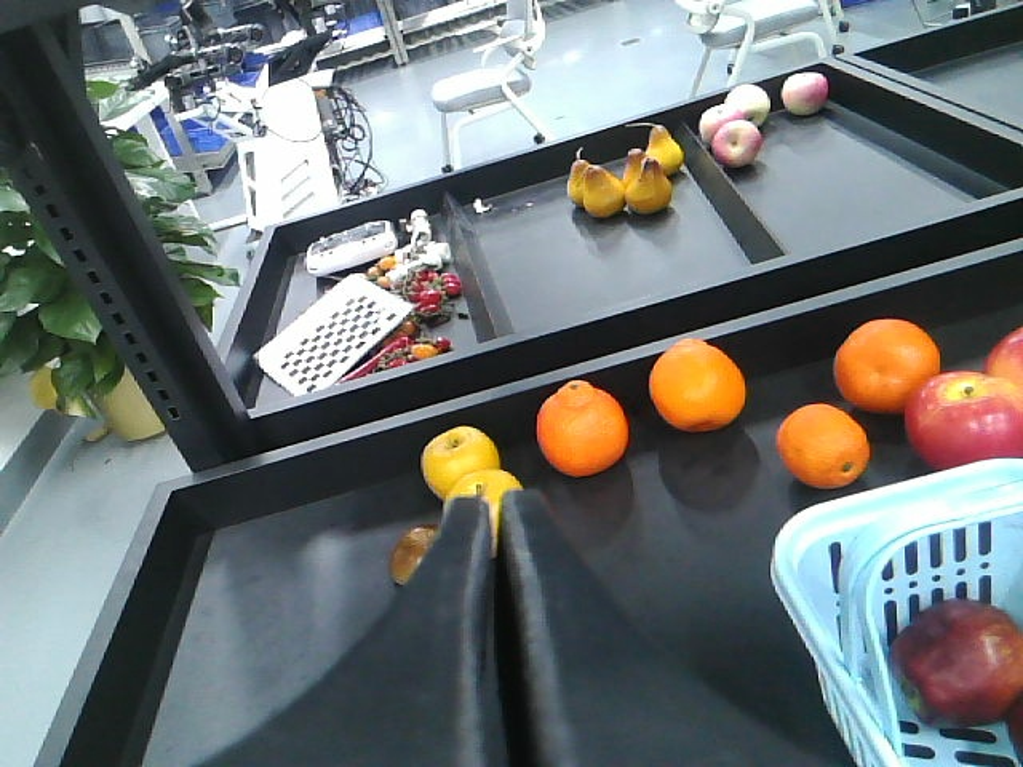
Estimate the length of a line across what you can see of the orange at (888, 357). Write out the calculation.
Real span ≈ 9.3 cm
Endpoints: (849, 401), (918, 326)
Span in pixels = √((918 - 849)² + (401 - 326)²) = 102 px
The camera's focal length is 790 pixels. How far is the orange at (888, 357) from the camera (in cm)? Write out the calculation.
Depth = focal length · real span / span in pixels = 790 · 9.3 / 102 = 72.0 cm
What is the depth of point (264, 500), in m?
0.888
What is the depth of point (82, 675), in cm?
66.8
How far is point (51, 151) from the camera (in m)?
0.721
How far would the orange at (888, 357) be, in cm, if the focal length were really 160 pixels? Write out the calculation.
Depth = focal length · real span / span in pixels = 160 · 9.3 / 102 = 14.6 cm
